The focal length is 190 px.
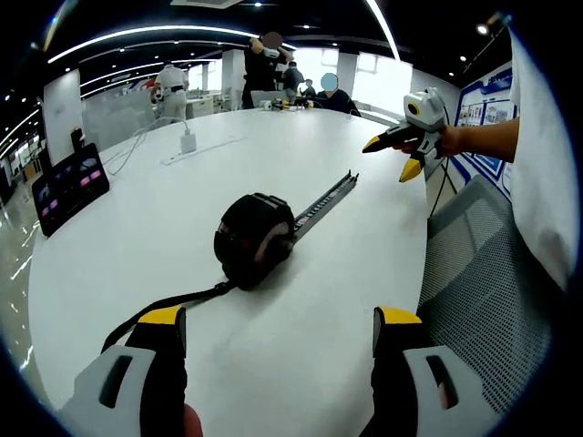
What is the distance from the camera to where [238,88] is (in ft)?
14.713

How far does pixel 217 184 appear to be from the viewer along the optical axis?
1.151 feet

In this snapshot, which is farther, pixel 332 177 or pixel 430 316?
pixel 332 177

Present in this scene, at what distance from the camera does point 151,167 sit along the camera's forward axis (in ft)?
1.333

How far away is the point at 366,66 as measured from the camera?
3465 millimetres

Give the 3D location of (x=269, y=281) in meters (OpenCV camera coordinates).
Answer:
(-0.018, 0.065, 0.201)

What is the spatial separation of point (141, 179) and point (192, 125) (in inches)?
23.22

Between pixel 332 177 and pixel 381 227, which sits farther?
pixel 332 177

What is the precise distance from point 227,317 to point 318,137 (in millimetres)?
695

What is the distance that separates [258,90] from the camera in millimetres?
1289

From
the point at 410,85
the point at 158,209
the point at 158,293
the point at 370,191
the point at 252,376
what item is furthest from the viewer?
the point at 410,85

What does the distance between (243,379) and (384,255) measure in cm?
23.1

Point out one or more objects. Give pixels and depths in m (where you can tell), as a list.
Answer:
- grey mesh chair [483,264]
- case [254,237]: 0.153 m

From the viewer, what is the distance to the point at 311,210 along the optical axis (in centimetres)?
29.3

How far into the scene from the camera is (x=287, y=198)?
1.078 feet

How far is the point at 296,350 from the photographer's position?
0.144 metres

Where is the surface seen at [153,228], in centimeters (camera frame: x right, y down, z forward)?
(-20.0, 1.0, 24.3)

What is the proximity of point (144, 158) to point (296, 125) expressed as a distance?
0.665 m
